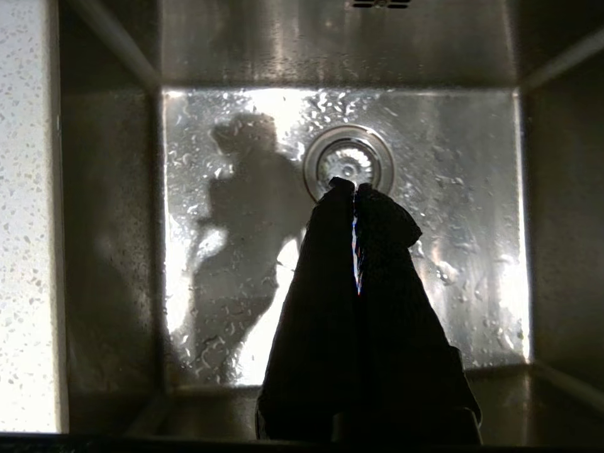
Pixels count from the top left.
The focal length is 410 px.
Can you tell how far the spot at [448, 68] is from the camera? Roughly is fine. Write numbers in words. forty-seven centimetres
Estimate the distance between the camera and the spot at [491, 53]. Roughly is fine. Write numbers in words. forty-three centimetres
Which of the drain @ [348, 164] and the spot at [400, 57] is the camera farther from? the drain @ [348, 164]
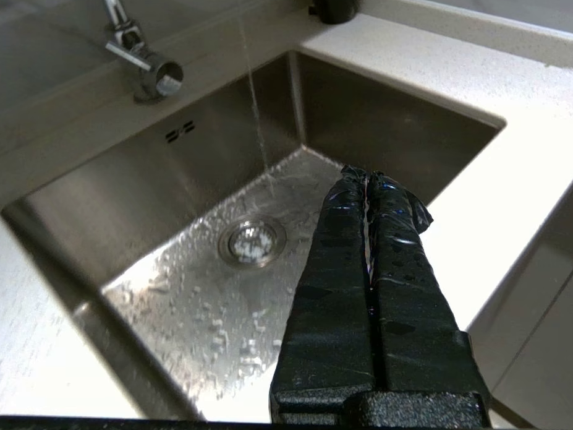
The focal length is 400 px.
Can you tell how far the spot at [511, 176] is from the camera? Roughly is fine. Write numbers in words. forty-two centimetres
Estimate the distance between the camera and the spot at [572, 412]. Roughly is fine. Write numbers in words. seventy-two centimetres
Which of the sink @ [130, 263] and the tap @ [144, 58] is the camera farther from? the sink
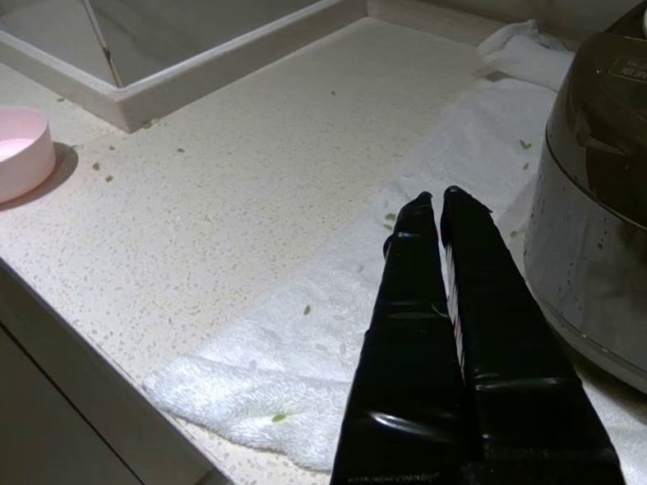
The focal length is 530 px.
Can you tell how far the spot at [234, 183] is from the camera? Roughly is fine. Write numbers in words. fifty-three centimetres
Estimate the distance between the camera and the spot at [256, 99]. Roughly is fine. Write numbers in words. sixty-five centimetres
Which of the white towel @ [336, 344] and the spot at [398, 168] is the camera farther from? the spot at [398, 168]
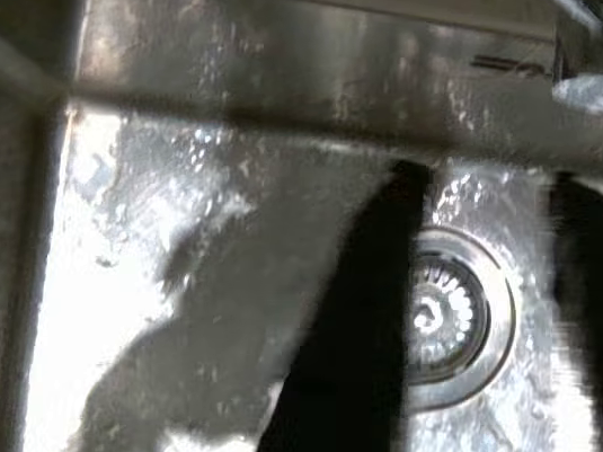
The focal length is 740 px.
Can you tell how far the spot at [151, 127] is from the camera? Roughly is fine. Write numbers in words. forty-seven centimetres
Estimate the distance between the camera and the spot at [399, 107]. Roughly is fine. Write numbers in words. thirty-nine centimetres
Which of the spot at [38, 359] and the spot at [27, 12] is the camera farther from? the spot at [38, 359]
